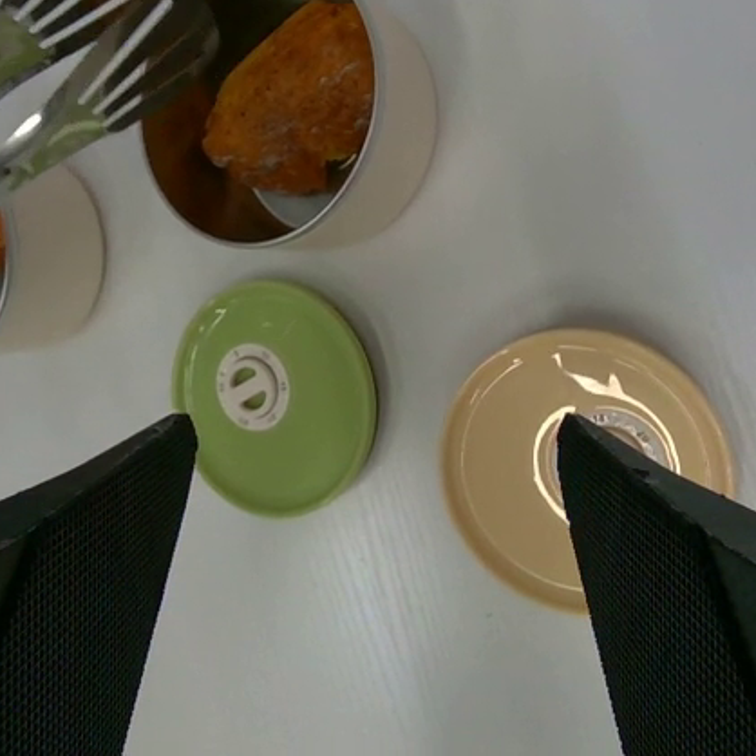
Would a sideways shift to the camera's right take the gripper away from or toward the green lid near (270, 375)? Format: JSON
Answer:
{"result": "away from"}
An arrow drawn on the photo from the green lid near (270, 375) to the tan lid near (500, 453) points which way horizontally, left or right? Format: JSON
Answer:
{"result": "right"}
